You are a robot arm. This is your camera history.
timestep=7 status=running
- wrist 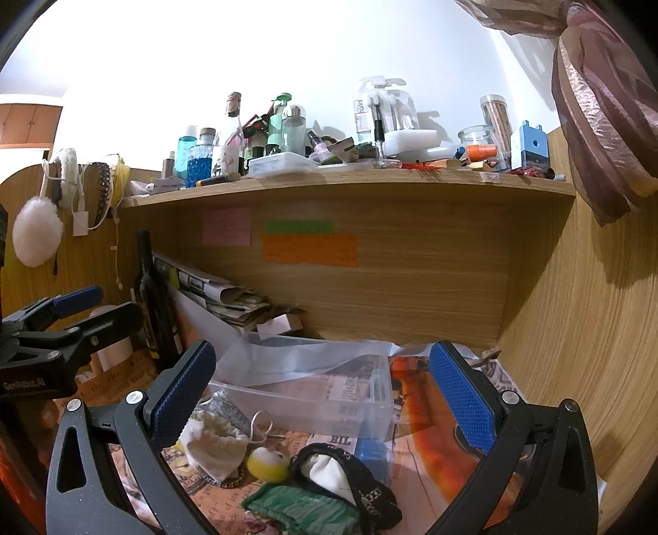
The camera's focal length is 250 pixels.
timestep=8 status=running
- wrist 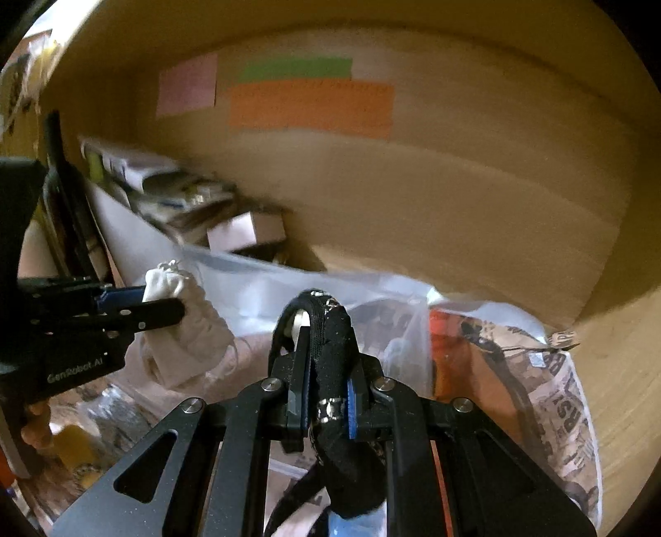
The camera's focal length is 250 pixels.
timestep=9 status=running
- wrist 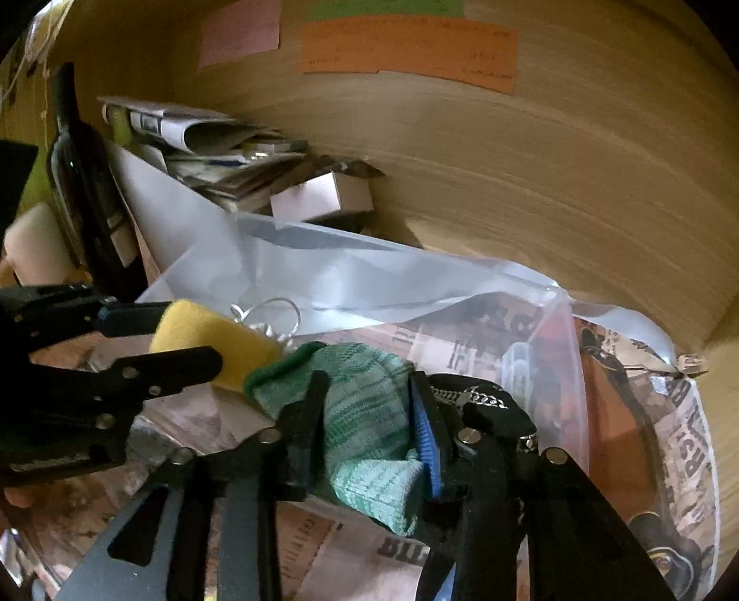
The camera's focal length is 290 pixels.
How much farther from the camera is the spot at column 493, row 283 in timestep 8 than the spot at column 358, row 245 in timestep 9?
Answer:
3.7 cm
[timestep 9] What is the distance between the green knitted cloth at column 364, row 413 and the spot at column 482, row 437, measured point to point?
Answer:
3.8 cm
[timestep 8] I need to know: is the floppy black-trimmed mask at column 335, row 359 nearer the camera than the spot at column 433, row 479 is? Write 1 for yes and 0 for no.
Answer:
0
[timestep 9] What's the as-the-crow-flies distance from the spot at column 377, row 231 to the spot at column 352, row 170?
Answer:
8.0 cm
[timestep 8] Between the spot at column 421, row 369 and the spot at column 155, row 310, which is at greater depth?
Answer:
the spot at column 421, row 369
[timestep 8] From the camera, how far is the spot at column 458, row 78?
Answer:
16.4 cm
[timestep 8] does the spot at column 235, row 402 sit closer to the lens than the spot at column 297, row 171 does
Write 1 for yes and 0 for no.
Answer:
1
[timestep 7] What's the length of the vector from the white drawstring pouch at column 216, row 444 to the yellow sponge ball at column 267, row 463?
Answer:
5.9 cm
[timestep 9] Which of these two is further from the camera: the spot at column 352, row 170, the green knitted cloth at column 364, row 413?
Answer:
the spot at column 352, row 170
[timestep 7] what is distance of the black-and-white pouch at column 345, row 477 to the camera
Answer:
17.3 cm
